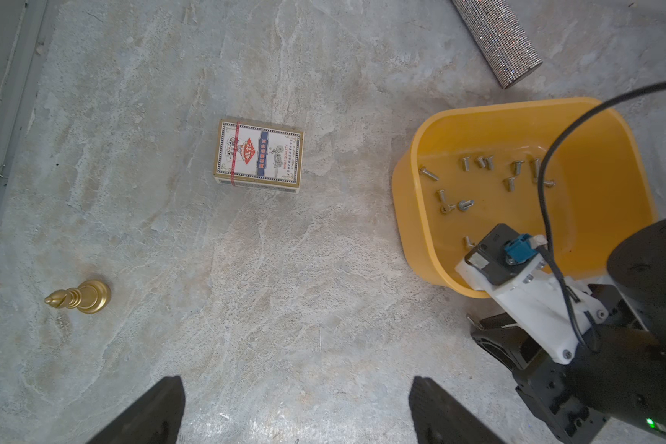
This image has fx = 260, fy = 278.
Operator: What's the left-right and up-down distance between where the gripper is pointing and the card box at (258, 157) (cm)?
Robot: left 4.1 centimetres / up 4.1 centimetres
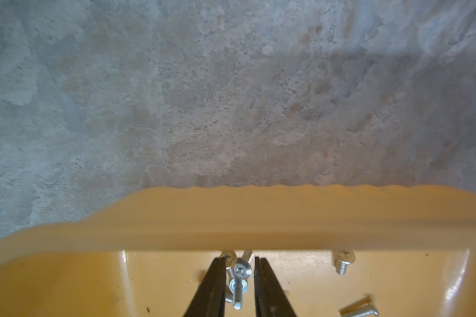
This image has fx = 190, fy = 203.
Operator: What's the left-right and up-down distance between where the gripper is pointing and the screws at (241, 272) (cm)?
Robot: right 0.0 centimetres / down 2.1 centimetres
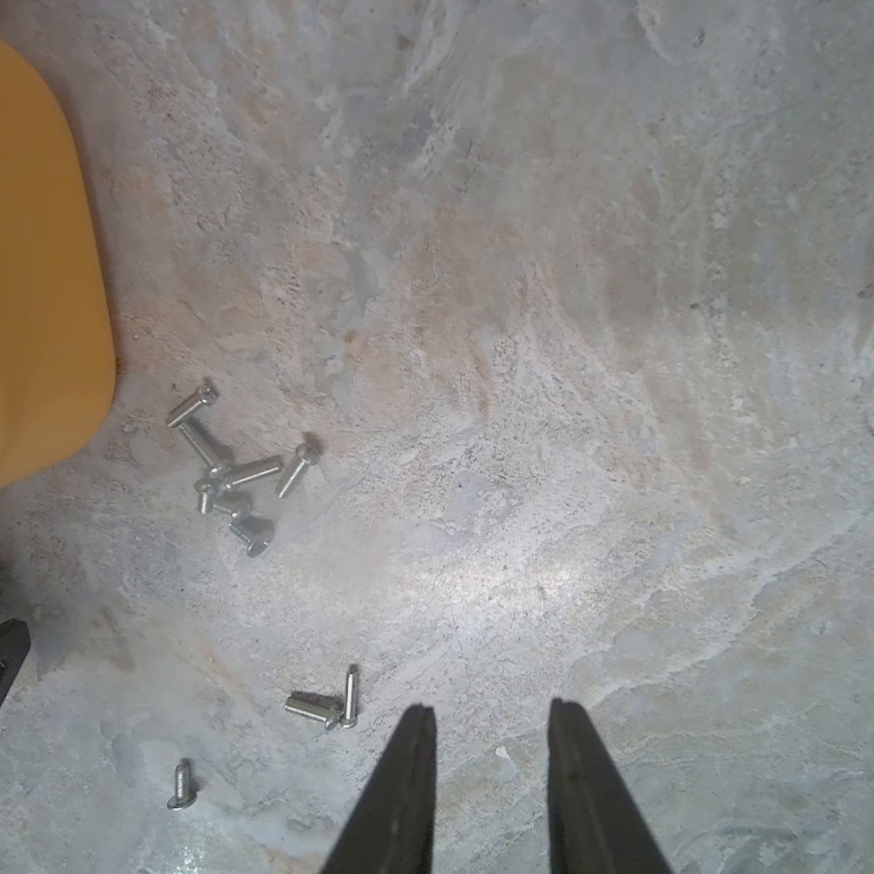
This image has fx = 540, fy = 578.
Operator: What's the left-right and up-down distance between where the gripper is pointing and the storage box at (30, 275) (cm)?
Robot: left 14.3 centimetres / up 5.0 centimetres
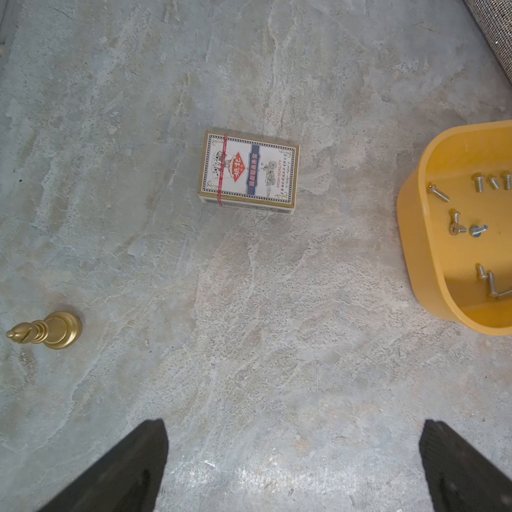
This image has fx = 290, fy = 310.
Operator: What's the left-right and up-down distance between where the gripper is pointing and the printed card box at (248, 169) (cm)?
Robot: left 4.3 centimetres / up 4.5 centimetres
